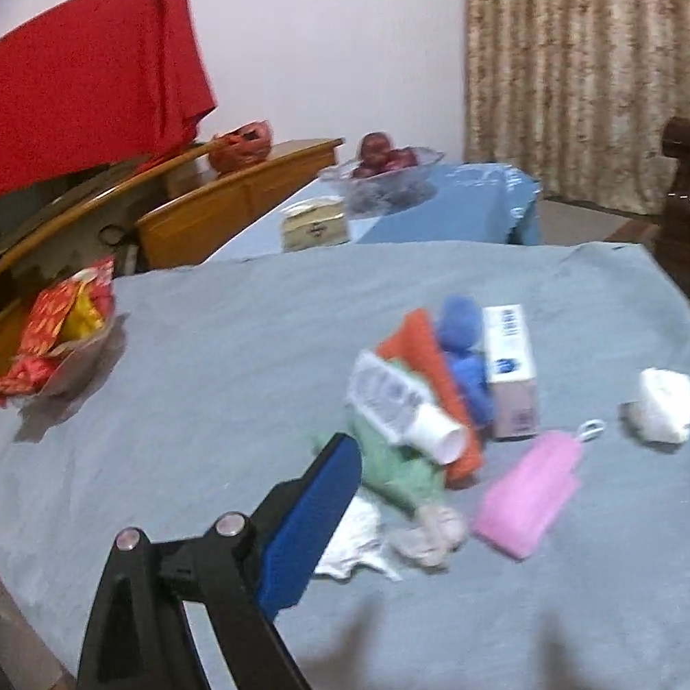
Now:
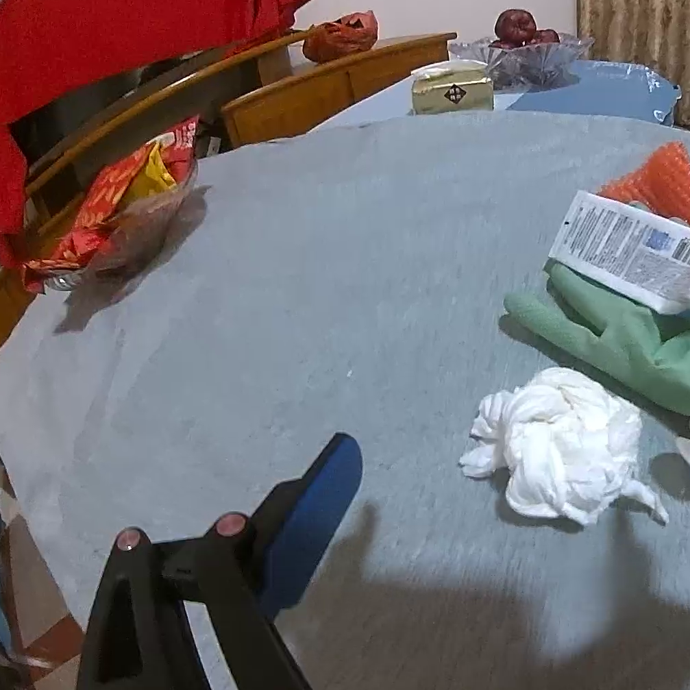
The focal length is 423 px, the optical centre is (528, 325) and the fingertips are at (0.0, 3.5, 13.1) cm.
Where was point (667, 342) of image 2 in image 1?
[403, 463]
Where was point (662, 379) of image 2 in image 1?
[390, 489]
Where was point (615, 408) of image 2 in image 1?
[354, 509]
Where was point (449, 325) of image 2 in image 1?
[282, 452]
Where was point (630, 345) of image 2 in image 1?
[374, 468]
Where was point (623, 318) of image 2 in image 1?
[373, 449]
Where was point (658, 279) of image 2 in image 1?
[395, 421]
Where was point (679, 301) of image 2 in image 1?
[402, 438]
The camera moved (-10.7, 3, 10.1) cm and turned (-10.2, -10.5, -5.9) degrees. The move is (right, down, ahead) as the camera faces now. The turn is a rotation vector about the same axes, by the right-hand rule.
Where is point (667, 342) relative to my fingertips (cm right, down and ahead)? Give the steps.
In image 1: (403, 463)
Lens distortion: too large to triangulate
Depth by eye ≈ 19.0 cm
Right of the camera ≈ 6.5 cm
Down from the camera ≈ 0.8 cm
From the fingertips = (right, down, depth) − fingertips = (6.5, 0.8, 19.0) − (0.0, 3.5, 13.1) = (6.5, -2.7, 5.9) cm
Is that point where the fingertips would close? no
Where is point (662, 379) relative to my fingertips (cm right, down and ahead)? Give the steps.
In image 1: (390, 489)
Lens distortion: too large to triangulate
Depth by eye ≈ 17.3 cm
Right of the camera ≈ 5.7 cm
Down from the camera ≈ 2.3 cm
From the fingertips = (right, down, depth) − fingertips = (5.7, 2.3, 17.3) − (0.0, 3.5, 13.1) = (5.7, -1.2, 4.2) cm
Is that point where the fingertips would close? no
